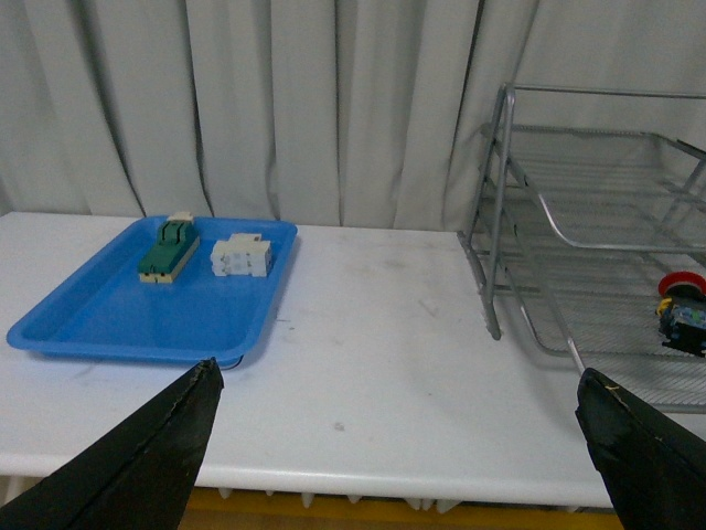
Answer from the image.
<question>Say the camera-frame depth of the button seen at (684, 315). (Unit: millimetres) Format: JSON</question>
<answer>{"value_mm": 367}</answer>
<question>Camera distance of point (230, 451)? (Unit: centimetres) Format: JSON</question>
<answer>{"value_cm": 37.8}</answer>
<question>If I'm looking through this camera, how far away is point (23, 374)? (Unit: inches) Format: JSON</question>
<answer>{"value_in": 17.7}</answer>
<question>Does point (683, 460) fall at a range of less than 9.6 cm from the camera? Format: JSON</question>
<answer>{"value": true}</answer>
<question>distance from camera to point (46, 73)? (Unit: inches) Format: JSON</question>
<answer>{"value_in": 24.4}</answer>
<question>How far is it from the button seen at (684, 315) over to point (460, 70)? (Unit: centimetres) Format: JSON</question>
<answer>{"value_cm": 40.9}</answer>
